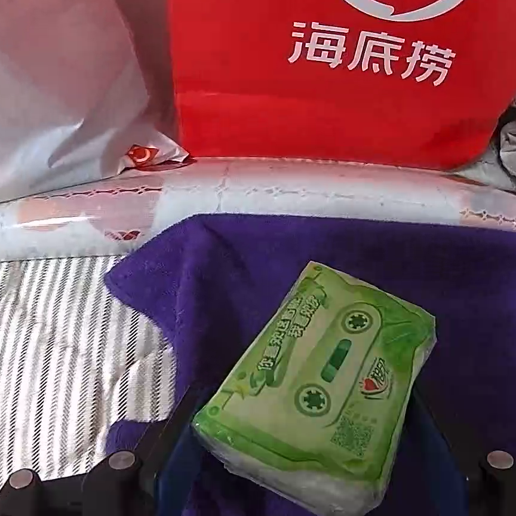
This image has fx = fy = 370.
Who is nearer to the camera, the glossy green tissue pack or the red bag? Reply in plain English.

The glossy green tissue pack.

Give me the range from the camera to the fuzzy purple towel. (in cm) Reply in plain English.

The depth is 20.3 cm.

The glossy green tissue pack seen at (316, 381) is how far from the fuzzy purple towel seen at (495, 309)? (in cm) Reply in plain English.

I'd say 15.2 cm.

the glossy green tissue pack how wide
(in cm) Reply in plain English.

About 5.0 cm, judging by the image.

